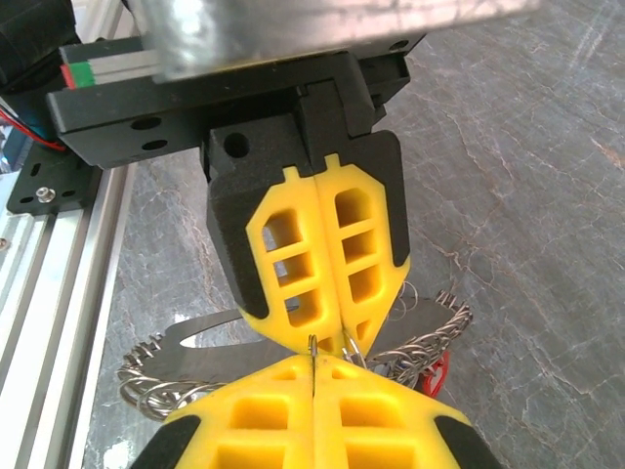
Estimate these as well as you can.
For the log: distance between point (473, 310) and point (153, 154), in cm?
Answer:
21.1 centimetres
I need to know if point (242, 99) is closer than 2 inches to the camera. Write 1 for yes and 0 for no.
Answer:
0
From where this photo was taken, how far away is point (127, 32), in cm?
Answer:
47.1 centimetres
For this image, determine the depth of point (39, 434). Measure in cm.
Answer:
22.3 centimetres
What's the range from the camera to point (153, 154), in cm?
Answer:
10.3 centimetres
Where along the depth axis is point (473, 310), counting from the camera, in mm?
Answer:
241 millimetres
